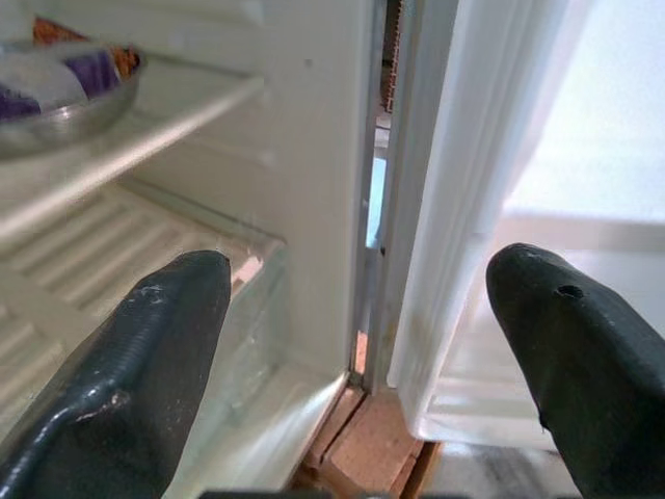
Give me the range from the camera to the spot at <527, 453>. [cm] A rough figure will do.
76cm.
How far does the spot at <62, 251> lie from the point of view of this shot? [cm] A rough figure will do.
40cm.
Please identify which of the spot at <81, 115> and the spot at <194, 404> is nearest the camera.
The spot at <194, 404>.
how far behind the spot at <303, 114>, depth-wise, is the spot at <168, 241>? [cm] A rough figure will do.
7cm.
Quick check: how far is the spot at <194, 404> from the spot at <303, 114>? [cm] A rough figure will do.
31cm.
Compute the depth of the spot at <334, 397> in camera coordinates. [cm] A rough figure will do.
59cm.
